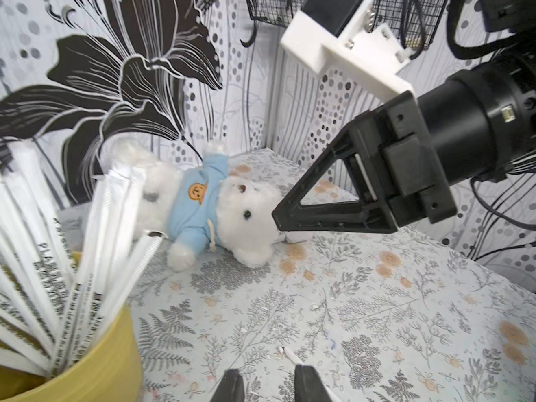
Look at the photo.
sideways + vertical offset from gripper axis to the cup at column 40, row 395 Go 12.9 cm left and 6.5 cm down.
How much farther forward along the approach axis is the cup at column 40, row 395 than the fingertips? About 3.6 cm along the axis.
